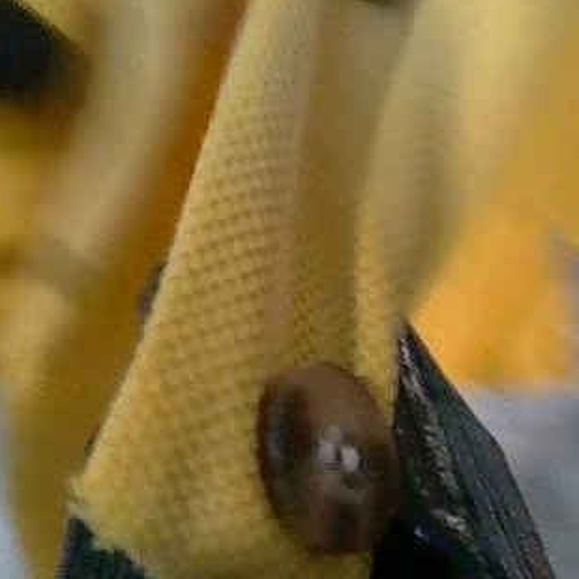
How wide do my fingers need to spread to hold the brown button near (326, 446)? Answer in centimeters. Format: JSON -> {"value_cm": 1.1}
